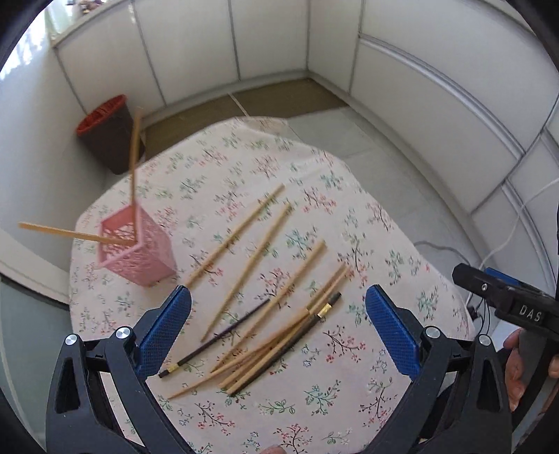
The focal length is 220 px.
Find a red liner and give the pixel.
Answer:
(101, 116)

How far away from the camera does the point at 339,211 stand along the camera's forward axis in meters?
0.331

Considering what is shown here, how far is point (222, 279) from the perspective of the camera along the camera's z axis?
0.286 metres

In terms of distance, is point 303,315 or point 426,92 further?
point 426,92

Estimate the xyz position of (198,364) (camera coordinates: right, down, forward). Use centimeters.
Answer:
(-10.8, 17.9, 23.0)

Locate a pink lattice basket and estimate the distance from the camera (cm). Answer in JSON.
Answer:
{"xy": [138, 249], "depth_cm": 20.3}

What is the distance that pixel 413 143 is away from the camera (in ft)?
2.134

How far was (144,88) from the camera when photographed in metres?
0.707

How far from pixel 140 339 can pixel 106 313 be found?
0.321m

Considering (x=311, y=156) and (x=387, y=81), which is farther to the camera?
(x=387, y=81)

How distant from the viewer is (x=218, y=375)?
0.223 metres

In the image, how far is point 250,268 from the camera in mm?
291

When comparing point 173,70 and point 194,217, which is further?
point 173,70

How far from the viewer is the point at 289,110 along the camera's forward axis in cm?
90.1

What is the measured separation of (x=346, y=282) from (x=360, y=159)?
24.03 inches

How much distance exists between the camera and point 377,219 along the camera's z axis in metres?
0.322

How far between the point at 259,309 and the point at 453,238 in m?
0.714

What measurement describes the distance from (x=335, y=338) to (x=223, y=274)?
0.173 metres

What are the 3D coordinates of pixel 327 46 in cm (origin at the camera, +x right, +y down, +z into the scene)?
(22.9, -88.1, 74.8)
